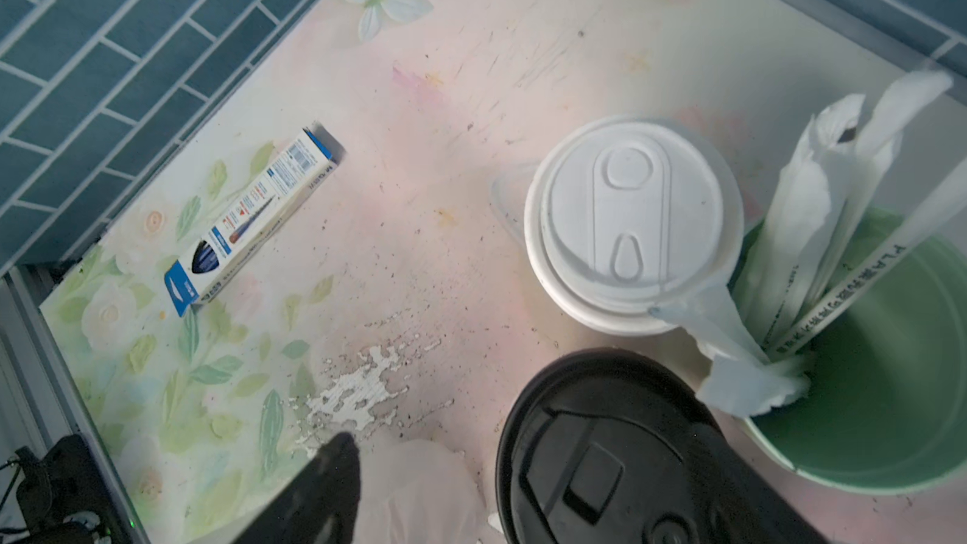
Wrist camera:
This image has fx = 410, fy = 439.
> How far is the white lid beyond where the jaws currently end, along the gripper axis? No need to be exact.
9 cm
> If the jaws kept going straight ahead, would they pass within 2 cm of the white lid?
nope
